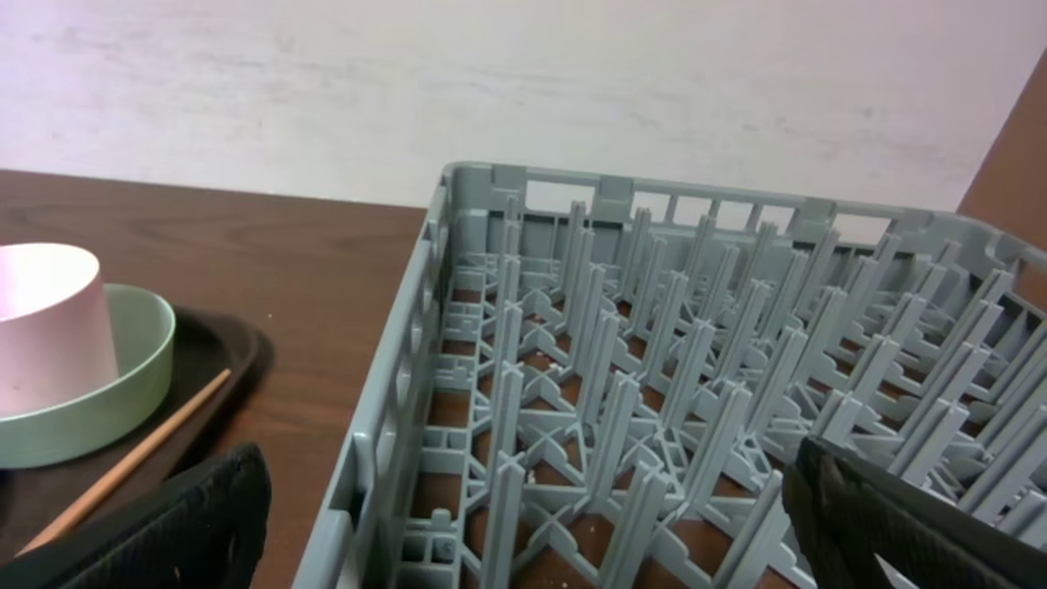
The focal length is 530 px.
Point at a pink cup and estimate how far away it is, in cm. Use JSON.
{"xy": [56, 329], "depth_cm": 24.5}
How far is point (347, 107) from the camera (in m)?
0.556
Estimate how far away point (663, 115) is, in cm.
55.9
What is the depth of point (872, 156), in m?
0.578
